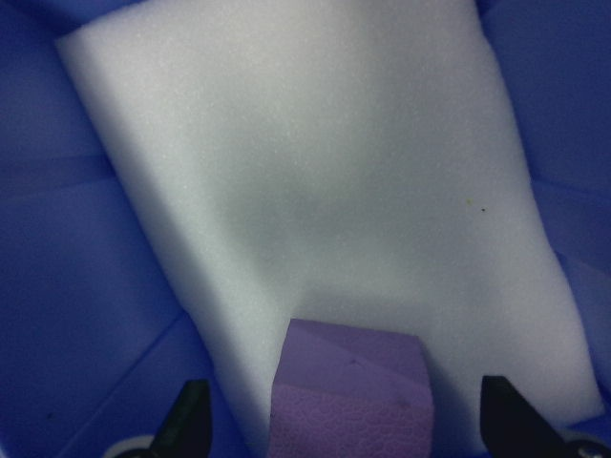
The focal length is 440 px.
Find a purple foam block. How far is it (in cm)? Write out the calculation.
Location: (350, 393)
Endpoints: (273, 388), (431, 399)
Apparent span = sqrt((431 - 273)^2 + (399 - 388)^2) = 158 px
Physical span ≈ 5.5 cm
Depth = focal length * physical span / apparent span = 440 * 5.5 / 158 = 15.3 cm
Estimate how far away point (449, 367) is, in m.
0.21
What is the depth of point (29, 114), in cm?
16.4
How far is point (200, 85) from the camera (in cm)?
19.2
